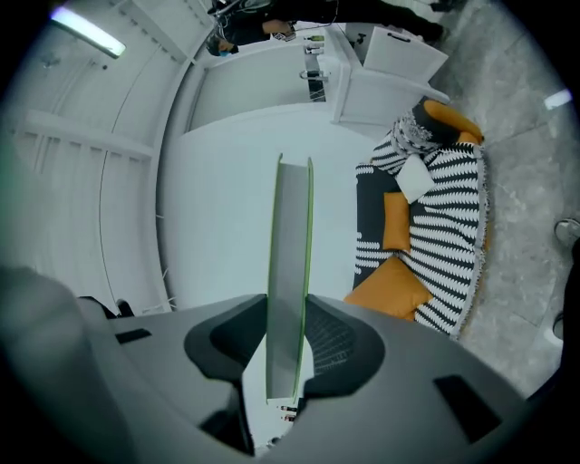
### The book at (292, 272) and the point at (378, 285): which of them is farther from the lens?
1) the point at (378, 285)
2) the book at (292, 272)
1

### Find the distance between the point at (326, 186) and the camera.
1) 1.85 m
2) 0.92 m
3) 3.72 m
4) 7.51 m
2

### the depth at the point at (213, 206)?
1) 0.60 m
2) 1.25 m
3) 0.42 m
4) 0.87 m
4

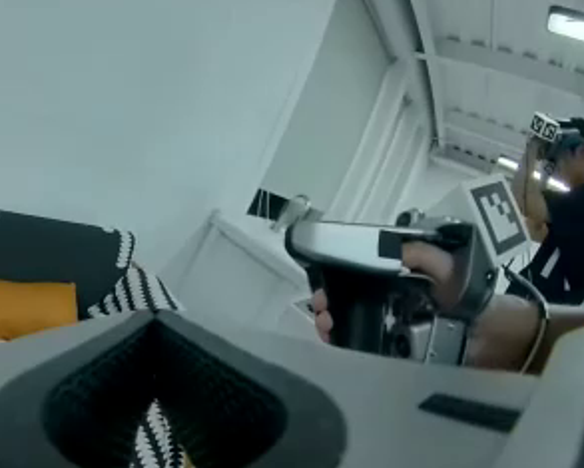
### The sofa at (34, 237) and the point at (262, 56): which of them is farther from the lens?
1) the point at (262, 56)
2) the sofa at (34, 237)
1

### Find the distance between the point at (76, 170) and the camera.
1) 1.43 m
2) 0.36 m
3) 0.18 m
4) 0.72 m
4

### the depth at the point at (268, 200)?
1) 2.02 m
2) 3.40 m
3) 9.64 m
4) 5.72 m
1

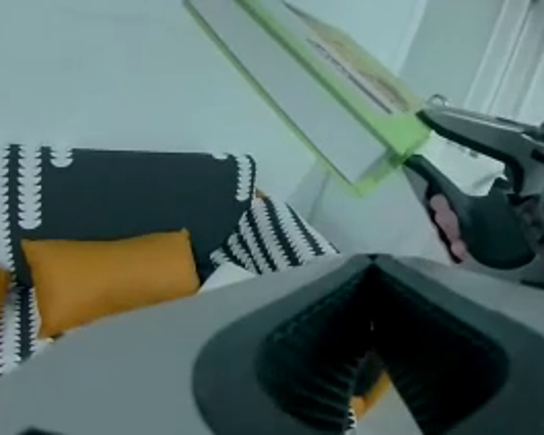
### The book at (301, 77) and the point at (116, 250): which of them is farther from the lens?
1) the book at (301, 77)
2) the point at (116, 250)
2

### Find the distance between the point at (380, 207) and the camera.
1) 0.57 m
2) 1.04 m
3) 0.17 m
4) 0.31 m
2

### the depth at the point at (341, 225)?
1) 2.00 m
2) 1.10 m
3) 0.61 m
2

